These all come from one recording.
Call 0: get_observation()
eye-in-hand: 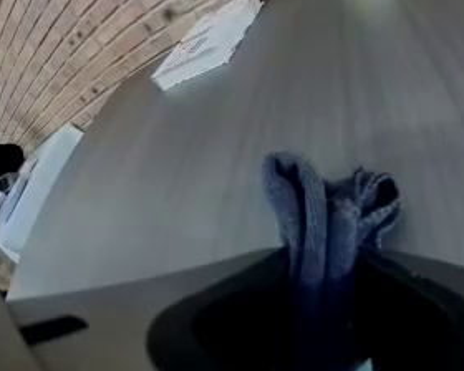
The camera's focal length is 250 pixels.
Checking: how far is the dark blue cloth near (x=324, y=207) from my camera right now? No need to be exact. 9cm.
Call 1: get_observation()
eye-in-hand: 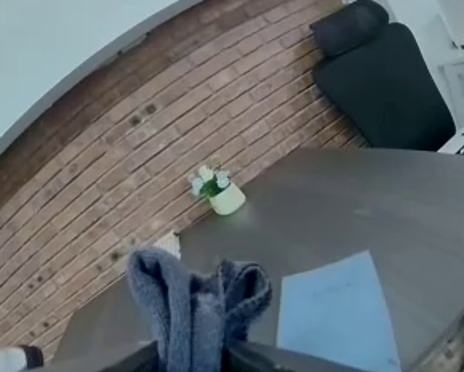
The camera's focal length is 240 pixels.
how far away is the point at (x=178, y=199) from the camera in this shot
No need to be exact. 90cm.
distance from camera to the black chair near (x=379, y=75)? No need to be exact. 87cm.
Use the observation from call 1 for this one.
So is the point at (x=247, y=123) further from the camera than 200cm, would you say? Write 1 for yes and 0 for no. 0
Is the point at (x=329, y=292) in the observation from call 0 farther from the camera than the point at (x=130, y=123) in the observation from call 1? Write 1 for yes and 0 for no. 0
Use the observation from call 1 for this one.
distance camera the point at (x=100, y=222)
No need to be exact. 82cm.
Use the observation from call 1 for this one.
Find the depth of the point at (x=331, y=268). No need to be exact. 36cm.
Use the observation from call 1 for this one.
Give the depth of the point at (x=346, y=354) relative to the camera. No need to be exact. 23cm.
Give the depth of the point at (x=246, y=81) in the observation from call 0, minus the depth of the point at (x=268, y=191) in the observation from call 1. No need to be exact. -48cm.
